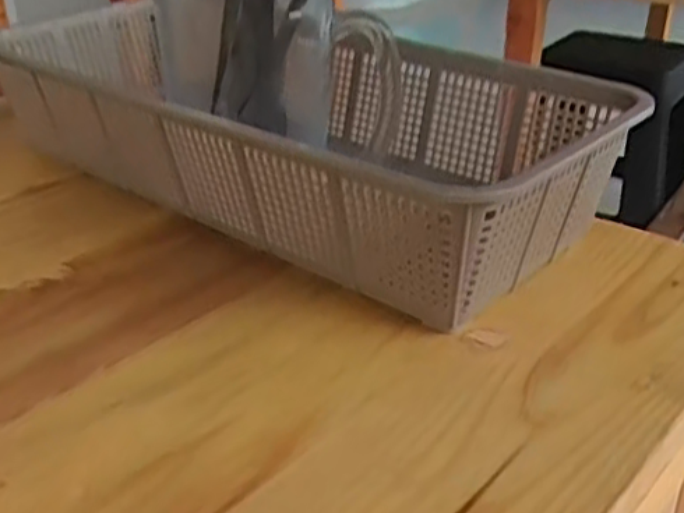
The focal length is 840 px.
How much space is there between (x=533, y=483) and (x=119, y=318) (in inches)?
7.11

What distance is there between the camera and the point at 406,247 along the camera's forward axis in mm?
317

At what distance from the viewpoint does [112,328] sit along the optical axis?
340 millimetres

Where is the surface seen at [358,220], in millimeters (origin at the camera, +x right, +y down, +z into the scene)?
(6, -14, 329)

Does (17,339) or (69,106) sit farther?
(69,106)

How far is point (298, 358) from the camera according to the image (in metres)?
0.32

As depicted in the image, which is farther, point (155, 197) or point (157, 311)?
point (155, 197)

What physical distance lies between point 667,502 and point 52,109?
36.2cm

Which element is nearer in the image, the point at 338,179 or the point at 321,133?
the point at 338,179

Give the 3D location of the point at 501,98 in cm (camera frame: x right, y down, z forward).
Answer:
(8.1, -8.0, 42.5)

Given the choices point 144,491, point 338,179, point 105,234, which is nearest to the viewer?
point 144,491

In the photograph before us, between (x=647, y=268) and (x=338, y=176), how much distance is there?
0.478ft

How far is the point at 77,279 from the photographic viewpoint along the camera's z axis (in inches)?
14.59

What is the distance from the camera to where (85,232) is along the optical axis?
405 millimetres

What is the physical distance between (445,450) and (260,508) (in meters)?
0.06

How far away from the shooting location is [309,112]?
0.42 m

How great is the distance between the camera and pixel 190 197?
15.88 inches

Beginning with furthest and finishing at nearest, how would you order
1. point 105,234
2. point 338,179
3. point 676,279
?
point 105,234
point 676,279
point 338,179

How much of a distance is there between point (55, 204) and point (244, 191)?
0.405ft

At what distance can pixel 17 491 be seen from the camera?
25.5 centimetres

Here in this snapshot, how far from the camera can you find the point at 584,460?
0.870 ft

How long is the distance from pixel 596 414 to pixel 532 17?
1268 millimetres

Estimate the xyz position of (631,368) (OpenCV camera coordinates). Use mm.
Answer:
(108, 42, 314)
